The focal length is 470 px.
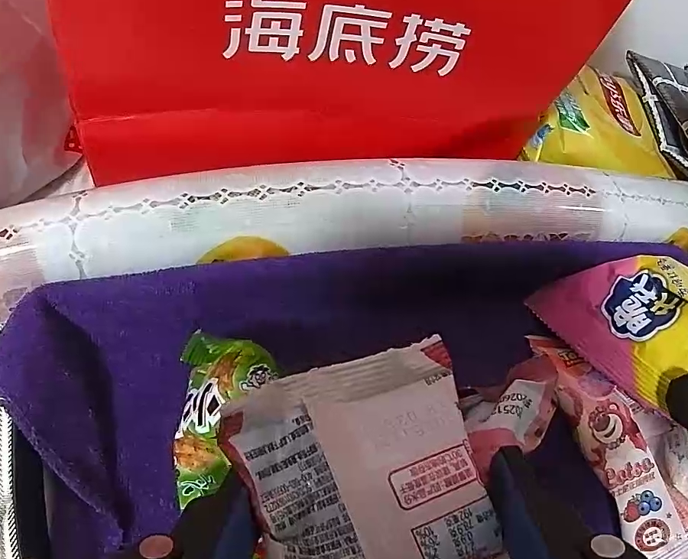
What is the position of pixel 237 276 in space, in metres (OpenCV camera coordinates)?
(-0.037, -0.001, 0.163)

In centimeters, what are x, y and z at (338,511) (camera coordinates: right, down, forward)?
(-0.2, 5.1, 9.5)

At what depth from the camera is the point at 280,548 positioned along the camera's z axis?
9.1 cm

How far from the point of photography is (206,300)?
162 mm

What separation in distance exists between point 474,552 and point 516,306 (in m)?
0.135

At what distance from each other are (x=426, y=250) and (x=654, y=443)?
129 millimetres

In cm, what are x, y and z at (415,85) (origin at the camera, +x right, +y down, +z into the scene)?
(2.9, -8.4, 18.8)

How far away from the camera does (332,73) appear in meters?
0.178

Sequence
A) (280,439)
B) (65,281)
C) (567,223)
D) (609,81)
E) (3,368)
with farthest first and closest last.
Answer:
(609,81)
(567,223)
(65,281)
(3,368)
(280,439)

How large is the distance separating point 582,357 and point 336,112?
15.1 cm

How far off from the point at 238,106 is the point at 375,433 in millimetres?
145

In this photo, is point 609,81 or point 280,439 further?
point 609,81

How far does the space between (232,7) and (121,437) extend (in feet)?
0.517

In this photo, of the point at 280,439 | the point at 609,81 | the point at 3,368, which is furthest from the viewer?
the point at 609,81

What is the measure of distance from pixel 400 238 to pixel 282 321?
2.16 inches

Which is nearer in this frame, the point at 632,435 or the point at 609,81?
the point at 632,435

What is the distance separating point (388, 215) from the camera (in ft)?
0.577

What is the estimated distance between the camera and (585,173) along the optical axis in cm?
21.1

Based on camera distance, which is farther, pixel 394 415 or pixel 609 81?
pixel 609 81

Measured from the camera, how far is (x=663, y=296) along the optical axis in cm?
15.7

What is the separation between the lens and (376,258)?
6.98 inches

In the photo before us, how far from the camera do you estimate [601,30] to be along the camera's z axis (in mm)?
164

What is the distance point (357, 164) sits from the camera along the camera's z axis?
18.0cm
